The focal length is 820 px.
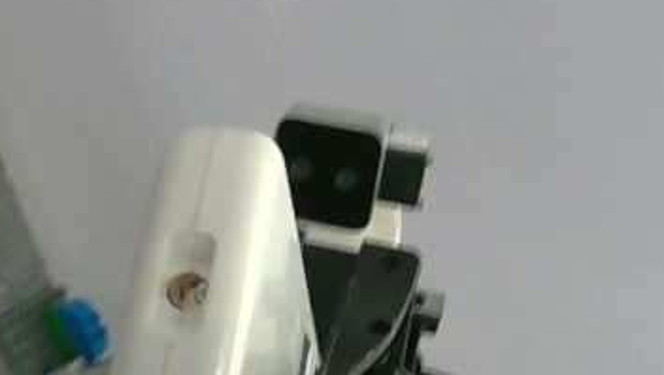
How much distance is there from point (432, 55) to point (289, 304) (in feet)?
2.233

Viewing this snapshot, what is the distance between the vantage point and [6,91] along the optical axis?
849 mm

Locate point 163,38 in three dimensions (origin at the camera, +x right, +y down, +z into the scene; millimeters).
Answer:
(-172, -149, 837)

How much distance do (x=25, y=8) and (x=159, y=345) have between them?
84.9 centimetres

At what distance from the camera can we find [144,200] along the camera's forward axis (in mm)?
841

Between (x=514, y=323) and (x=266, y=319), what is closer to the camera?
(x=266, y=319)

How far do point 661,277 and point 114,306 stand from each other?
53.9 centimetres

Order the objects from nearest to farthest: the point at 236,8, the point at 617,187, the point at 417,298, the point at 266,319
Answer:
the point at 266,319, the point at 417,298, the point at 617,187, the point at 236,8

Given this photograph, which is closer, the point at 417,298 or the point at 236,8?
the point at 417,298

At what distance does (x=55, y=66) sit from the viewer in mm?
857

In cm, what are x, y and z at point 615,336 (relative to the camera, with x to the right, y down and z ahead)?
(26.2, 13.9, 75.8)

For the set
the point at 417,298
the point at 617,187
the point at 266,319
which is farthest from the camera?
the point at 617,187

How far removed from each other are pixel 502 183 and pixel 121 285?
15.80 inches

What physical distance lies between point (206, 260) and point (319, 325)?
176 millimetres

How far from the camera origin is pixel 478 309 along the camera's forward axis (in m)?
0.781

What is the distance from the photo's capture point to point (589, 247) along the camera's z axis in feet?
2.498

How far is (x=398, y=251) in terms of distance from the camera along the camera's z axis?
11.31 inches

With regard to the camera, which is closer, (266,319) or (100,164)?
(266,319)

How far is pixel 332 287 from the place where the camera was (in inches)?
11.18

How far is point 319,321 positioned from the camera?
27.6 centimetres

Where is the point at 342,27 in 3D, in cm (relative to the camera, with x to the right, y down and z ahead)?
(0.8, -15.1, 80.3)

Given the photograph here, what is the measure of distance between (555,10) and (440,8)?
10.2cm

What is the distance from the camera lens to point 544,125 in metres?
0.769
